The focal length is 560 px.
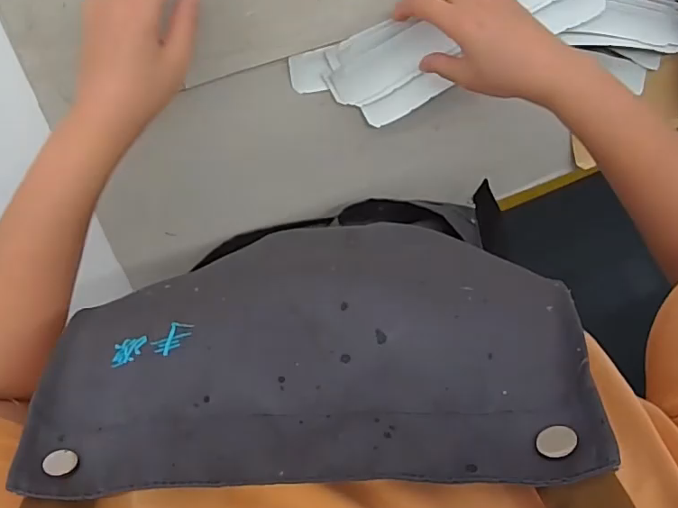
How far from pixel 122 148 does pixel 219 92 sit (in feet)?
0.46

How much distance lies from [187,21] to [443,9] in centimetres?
17.9

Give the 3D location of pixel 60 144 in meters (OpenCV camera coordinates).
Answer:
(-0.165, -0.062, 0.296)

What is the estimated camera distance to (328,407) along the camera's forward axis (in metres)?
0.20

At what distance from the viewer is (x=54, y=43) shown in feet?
1.20

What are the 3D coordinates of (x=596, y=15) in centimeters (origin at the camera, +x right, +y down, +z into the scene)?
(24.3, -20.7, 43.8)

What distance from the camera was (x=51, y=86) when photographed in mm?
382

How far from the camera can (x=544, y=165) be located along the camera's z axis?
0.53 meters

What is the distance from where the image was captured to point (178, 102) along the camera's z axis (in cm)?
42.4

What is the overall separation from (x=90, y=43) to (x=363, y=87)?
0.736ft

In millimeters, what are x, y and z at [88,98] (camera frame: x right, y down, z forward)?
(-150, -91, 300)

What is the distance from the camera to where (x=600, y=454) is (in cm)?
16.4

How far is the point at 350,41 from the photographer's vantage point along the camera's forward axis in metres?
0.42

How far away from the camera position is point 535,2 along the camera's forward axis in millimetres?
426

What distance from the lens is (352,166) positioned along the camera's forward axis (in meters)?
0.47
